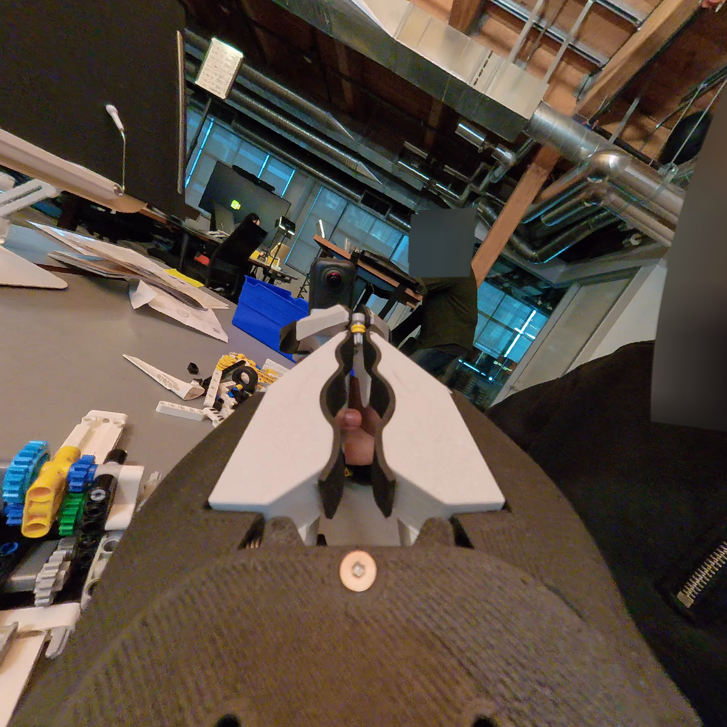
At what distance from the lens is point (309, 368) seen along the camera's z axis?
105 mm

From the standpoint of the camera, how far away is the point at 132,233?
7.904 feet

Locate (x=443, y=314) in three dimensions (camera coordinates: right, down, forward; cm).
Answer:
(56.2, -34.4, 214.1)

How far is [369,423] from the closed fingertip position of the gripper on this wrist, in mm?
146

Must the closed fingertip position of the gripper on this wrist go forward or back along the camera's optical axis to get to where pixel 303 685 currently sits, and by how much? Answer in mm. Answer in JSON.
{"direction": "back", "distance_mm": 114}

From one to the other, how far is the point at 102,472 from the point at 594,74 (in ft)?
12.829

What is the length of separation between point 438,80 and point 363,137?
2555 mm

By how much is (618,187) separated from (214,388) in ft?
10.008

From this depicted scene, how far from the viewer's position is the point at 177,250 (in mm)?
2599

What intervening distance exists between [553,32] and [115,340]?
3713 mm

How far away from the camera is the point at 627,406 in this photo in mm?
277

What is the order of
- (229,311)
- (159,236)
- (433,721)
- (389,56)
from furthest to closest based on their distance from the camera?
(159,236)
(389,56)
(229,311)
(433,721)

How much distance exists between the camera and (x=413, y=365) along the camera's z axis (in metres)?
0.108

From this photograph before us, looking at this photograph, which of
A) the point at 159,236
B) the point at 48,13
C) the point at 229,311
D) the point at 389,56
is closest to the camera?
the point at 48,13

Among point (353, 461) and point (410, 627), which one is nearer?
point (410, 627)

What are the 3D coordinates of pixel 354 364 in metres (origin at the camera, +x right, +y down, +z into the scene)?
(-0.005, 0.001, 0.181)

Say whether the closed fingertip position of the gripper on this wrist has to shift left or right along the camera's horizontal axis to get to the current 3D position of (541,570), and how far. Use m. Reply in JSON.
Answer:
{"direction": "right", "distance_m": 0.031}

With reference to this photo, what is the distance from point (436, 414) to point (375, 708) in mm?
60

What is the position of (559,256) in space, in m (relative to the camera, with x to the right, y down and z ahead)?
(2.641, -1.441, 4.110)

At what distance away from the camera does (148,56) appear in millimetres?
387

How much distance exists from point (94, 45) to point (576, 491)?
646 mm

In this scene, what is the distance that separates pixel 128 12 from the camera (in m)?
0.354

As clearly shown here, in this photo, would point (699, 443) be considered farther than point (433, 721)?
Yes

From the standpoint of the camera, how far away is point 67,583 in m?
0.120

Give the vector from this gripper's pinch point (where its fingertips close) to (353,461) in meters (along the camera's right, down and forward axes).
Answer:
(-0.009, 0.107, 0.137)

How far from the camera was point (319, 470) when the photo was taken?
0.232 feet
